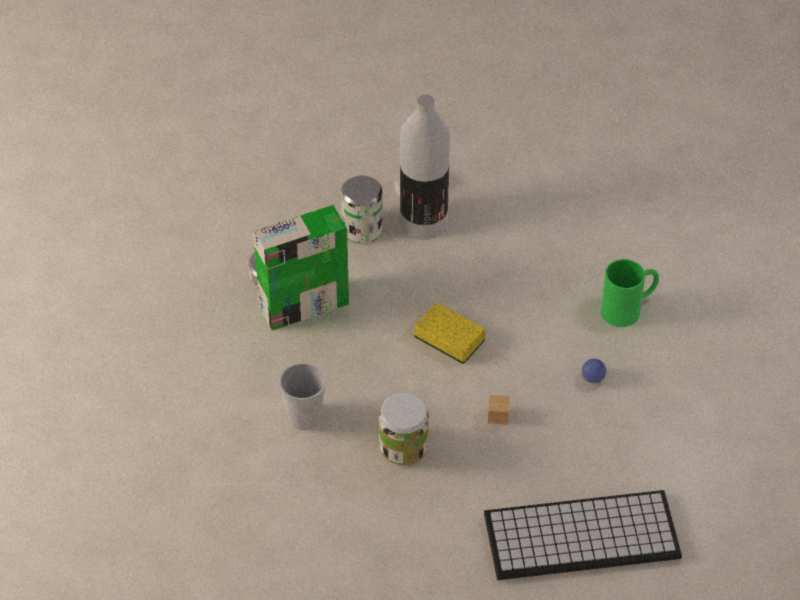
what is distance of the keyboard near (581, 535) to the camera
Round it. 11 feet.
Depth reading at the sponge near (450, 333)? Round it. 12 feet.
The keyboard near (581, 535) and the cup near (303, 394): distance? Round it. 2 feet.
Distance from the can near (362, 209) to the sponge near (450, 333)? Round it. 1 foot.
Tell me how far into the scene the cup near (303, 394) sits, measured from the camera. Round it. 11 feet.
